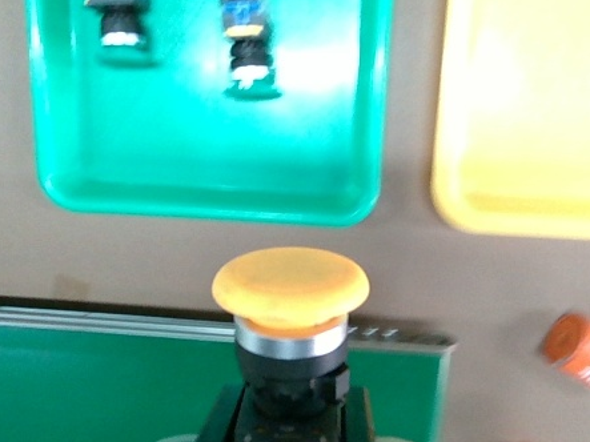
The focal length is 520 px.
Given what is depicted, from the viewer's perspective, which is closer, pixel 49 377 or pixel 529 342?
pixel 49 377

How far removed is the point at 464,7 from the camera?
1.118 ft

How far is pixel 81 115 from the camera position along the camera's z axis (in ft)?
1.330

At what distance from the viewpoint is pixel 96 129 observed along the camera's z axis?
407 mm

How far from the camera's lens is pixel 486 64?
1.213 ft

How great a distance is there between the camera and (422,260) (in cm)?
40.6

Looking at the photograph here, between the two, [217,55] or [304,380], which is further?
[217,55]

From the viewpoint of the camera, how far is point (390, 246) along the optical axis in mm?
406

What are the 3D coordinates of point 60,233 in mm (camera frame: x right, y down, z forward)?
(-189, 10, 428)

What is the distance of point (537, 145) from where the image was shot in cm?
37.9

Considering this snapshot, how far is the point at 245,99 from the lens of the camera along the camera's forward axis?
39.2cm

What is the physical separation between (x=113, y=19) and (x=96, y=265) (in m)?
0.192

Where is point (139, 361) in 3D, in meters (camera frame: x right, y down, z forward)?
(-0.110, 0.100, 0.370)

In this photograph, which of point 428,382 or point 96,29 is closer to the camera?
point 428,382

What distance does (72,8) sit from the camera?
1.278 ft

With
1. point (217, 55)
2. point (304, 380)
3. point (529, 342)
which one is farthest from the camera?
point (529, 342)

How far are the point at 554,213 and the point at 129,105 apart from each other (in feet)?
1.085

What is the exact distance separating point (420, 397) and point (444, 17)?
274 mm

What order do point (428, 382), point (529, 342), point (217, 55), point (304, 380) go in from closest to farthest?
1. point (304, 380)
2. point (428, 382)
3. point (217, 55)
4. point (529, 342)

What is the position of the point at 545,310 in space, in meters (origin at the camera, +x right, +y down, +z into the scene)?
(0.205, 0.074, 0.406)

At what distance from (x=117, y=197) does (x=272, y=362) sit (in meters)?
0.303

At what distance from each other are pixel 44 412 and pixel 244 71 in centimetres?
28.5

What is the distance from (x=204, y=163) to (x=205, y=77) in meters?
0.064
